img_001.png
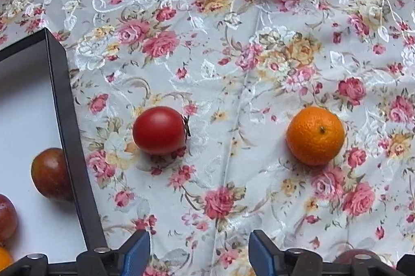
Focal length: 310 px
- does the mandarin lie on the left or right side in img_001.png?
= right
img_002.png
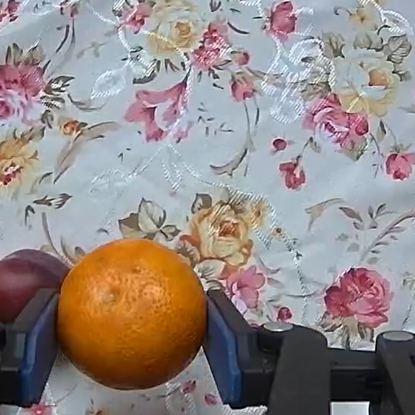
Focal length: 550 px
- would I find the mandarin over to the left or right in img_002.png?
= left
